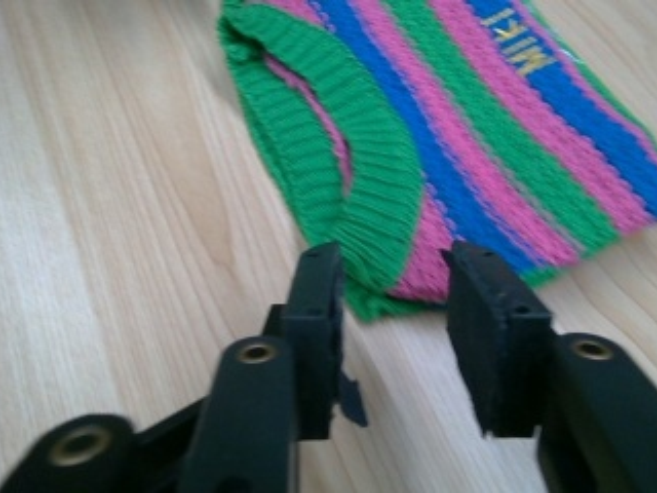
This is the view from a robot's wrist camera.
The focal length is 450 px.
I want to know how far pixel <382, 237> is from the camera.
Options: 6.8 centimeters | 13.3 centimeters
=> 13.3 centimeters
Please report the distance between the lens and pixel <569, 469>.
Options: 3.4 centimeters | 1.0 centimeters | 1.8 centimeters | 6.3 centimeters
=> 6.3 centimeters
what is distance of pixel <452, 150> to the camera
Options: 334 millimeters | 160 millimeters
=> 160 millimeters
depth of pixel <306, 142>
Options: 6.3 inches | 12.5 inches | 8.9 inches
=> 6.3 inches
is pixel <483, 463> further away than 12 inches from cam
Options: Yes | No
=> No
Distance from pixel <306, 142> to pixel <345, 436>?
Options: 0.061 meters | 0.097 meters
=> 0.097 meters
